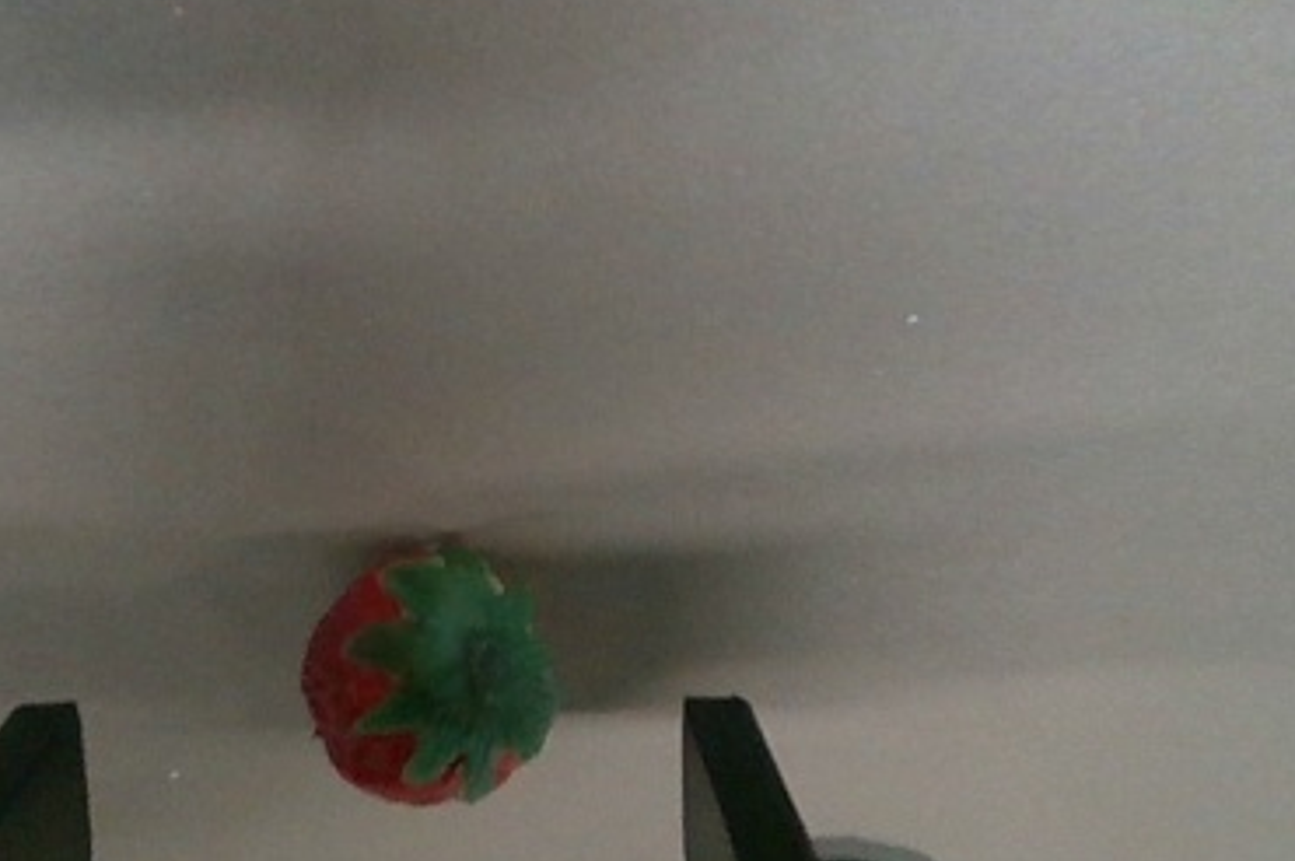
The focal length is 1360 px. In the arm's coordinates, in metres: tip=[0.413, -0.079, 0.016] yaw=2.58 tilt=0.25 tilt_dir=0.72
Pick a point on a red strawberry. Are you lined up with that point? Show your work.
Red strawberry: pixel (425, 680)
Going straight down, the gripper lands at: (388, 785)
Error right in the picture ≈ 0.005 m
Error up in the picture ≈ 0.016 m
Picture right, in the arm's axes = (cos(yaw), sin(yaw)) = (cos(2.58), sin(2.58)) = (-0.846, 0.533)
Picture up, in the arm's axes = (-sin(yaw), cos(yaw)) = (-0.533, -0.846)
Move = error right × picture right + error up × picture up = 0.005 × (-0.846, 0.533) + 0.016 × (-0.533, -0.846) = (-0.013, -0.011) m
New position = tip + move = (0.413, -0.079) + (-0.013, -0.011) = (0.400, -0.090) m
Length of the move = √((-0.013)² + (-0.011)²) = 0.017 m
Lined up (within 0.02 m)? 0.017 < 0.02, so yes
